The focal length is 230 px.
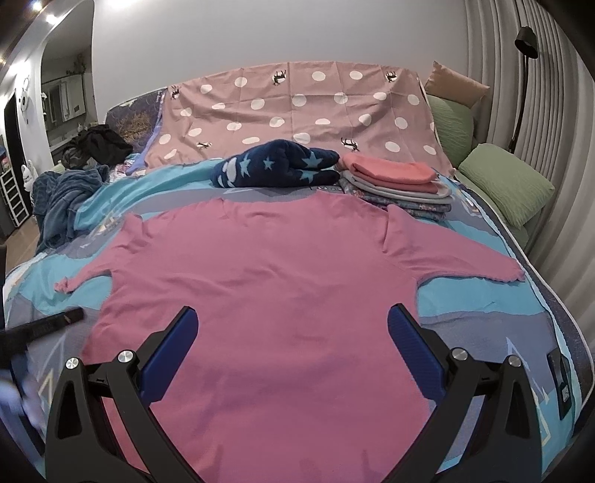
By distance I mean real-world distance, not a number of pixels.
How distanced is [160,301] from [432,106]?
1.388 metres

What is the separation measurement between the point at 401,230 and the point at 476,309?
6.55 inches

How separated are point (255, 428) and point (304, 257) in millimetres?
211

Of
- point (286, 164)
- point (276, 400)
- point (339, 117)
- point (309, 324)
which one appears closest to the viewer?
point (276, 400)

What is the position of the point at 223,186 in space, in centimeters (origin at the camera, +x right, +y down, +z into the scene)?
(-20.6, -15.9, 63.2)

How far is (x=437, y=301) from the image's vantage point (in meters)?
0.234

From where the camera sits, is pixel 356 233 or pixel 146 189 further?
pixel 146 189

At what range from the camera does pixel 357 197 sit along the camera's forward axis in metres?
0.387

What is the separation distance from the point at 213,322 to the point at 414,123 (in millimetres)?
1177

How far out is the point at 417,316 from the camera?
0.713ft

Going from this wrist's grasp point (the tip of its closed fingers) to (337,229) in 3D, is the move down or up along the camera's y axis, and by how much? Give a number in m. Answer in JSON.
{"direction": "up", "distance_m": 0.054}

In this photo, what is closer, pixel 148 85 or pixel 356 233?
pixel 356 233

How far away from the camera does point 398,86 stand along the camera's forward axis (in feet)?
2.971

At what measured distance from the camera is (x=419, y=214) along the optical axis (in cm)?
38.9

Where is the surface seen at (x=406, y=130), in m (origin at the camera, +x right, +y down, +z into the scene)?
(0.535, -0.528, 0.910)

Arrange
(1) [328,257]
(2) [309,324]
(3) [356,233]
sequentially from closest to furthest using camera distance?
(2) [309,324] → (1) [328,257] → (3) [356,233]

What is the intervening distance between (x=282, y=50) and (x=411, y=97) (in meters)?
0.740

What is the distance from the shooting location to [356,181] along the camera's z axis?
392 millimetres

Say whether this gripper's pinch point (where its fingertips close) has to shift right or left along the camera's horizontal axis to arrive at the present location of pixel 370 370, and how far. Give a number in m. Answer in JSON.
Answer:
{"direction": "right", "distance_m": 0.067}

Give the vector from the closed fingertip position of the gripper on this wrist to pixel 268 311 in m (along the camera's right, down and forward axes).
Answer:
(-0.028, 0.037, 0.102)

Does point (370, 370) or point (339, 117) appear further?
point (339, 117)

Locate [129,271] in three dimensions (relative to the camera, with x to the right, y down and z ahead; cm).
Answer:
(-24.1, 4.5, 26.9)

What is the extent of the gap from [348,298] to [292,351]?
87mm

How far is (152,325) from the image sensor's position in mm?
205

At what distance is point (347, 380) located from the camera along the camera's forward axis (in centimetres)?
16.8

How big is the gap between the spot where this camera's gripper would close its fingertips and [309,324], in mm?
101

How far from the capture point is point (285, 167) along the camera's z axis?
442 mm
